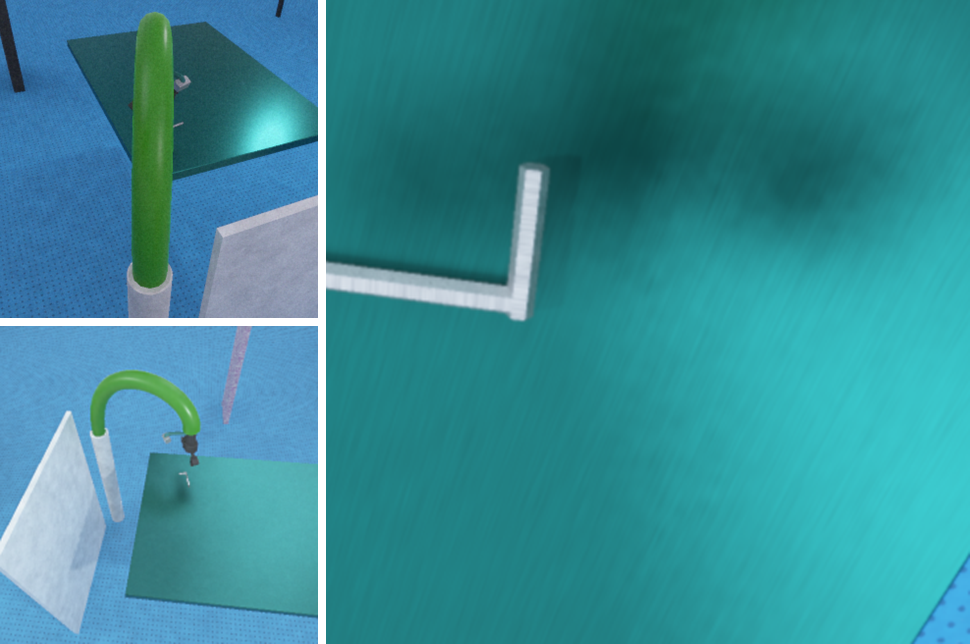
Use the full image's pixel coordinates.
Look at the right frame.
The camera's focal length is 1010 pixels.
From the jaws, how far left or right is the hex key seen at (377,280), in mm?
About 41 mm to the left, I think.
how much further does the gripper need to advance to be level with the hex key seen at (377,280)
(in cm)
Approx. 8.9 cm.
